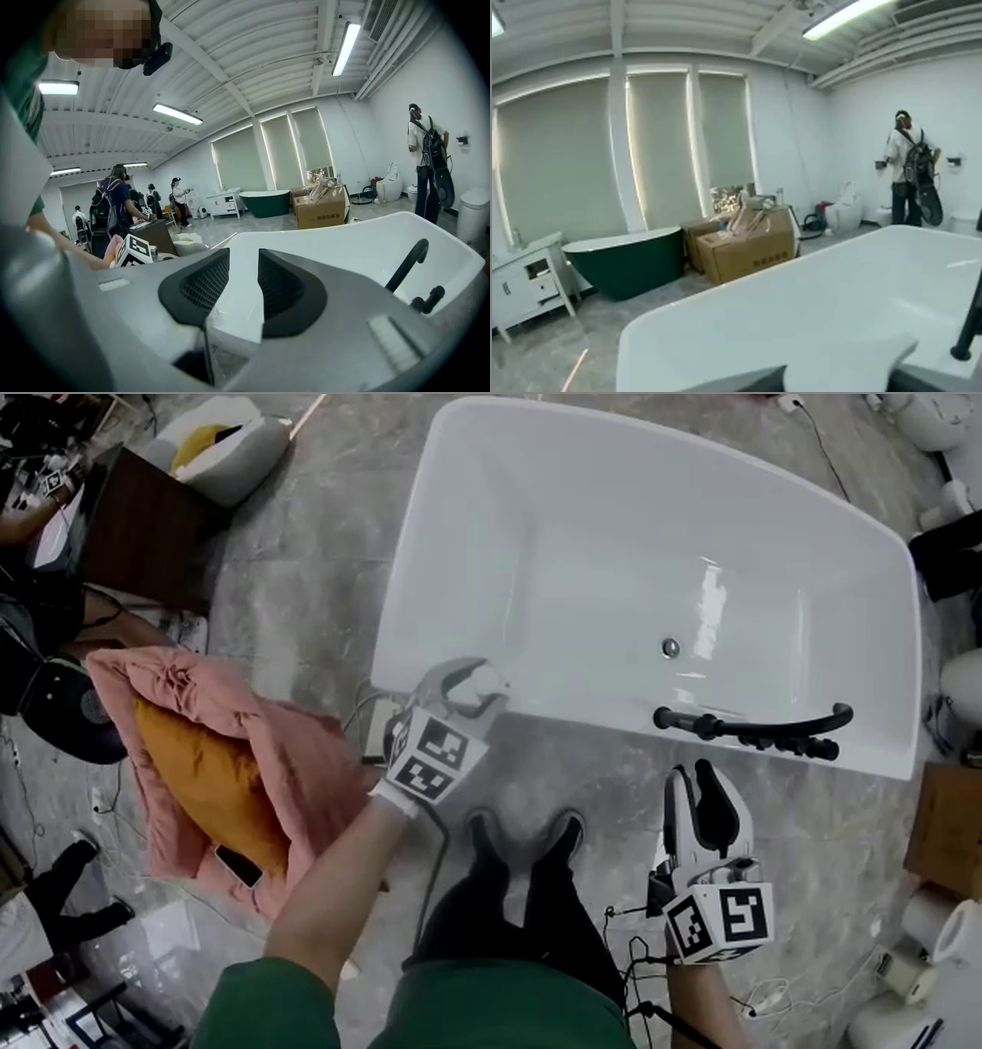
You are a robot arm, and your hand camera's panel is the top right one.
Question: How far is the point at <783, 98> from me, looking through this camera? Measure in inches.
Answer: Roughly 144.9 in.

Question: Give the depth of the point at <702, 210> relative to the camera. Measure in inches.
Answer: Roughly 131.3 in.

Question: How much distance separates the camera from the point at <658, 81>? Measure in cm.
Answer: Roughly 310.9 cm.

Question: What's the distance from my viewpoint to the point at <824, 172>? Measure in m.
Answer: Roughly 3.928 m.

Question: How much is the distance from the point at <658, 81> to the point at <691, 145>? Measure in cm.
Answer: Roughly 99.8 cm.

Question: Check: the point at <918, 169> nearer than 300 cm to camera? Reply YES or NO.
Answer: YES.

